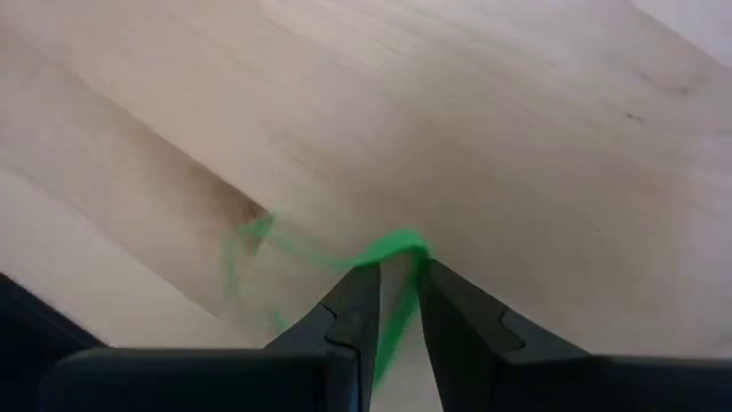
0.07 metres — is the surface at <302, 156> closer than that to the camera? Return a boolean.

false

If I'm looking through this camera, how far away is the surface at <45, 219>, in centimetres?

13.8 centimetres, roughly.

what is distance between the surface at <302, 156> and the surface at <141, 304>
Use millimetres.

roughly 90 millimetres

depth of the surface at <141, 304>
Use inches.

Estimated at 5.5 inches.

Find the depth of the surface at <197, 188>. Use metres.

0.120 metres.

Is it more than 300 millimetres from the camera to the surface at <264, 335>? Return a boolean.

false

